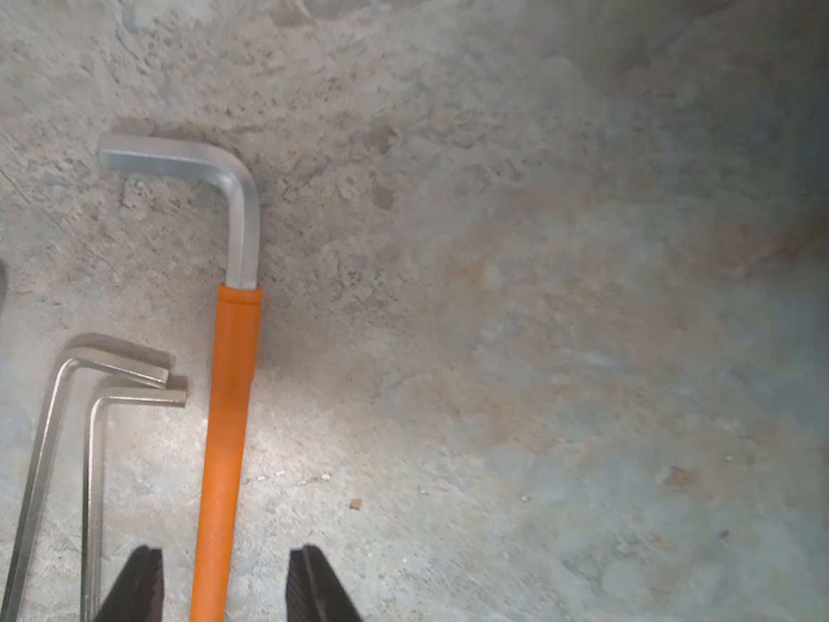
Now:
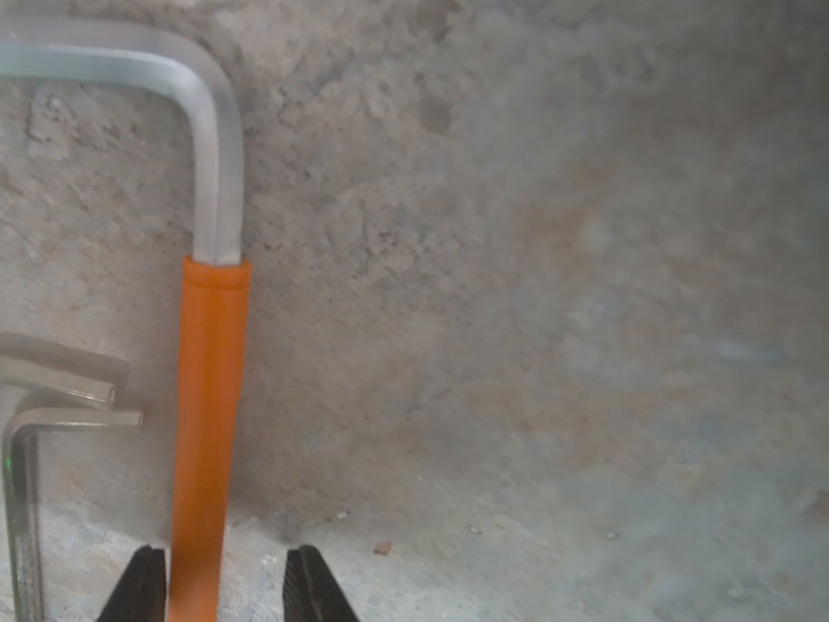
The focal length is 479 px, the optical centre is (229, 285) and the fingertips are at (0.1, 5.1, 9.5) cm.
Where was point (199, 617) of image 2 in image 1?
[217, 561]
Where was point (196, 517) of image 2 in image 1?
[219, 477]
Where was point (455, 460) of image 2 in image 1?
[406, 436]
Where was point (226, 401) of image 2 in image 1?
[243, 387]
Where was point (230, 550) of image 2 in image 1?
[243, 503]
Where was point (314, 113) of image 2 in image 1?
[305, 194]
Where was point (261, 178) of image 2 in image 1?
[270, 234]
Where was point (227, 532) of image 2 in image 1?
[241, 489]
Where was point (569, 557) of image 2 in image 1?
[495, 515]
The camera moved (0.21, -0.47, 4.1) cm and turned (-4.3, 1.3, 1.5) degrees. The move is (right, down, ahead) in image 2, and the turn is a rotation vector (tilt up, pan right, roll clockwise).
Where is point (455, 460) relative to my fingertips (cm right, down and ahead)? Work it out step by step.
Same point in image 1: (406, 436)
Lens distortion: small
With the camera's turn undone = (406, 436) rotated by (4.3, -1.3, -1.5) degrees = (394, 392)
Parallax in y = 392 - 460 = -68 px
Pixels from centre = 392 - 285 = 107 px
Depth = (focal length * move down - pixels from centre * move ahead) / parallax = (479 * (-0.47) - 107 * 4.1) / (-68) = (-225.13 - 438.7) / (-68) = -663.83 / (-68) = 9.8 cm
Right of the camera ≈ 4.6 cm
Down from the camera ≈ 3.3 cm
From the fingertips = (right, down, depth) - fingertips = (4.6, 3.3, 9.8) - (0.1, 5.1, 9.5) = (4.5, -1.8, 0.3) cm
Would closing now pinch that exact spot? maybe
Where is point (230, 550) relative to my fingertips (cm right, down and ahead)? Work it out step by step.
Same point in image 1: (243, 503)
Lens distortion: small
With the camera's turn undone = (243, 503) rotated by (4.3, -1.3, -1.5) degrees = (237, 461)
Parallax in y = 461 - 550 = -89 px
Pixels from centre = 461 - 285 = 176 px
Depth = (focal length * move down - pixels from centre * move ahead) / parallax = (479 * (-0.47) - 176 * 4.1) / (-89) = (-225.13 - 721.6) / (-89) = -946.73 / (-89) = 10.6 cm
Right of the camera ≈ 0.0 cm
Down from the camera ≈ 5.5 cm
From the fingertips = (right, down, depth) - fingertips = (0.0, 5.5, 10.6) - (0.1, 5.1, 9.5) = (-0.1, 0.4, 1.1) cm
Would closing now pinch that exact spot? maybe
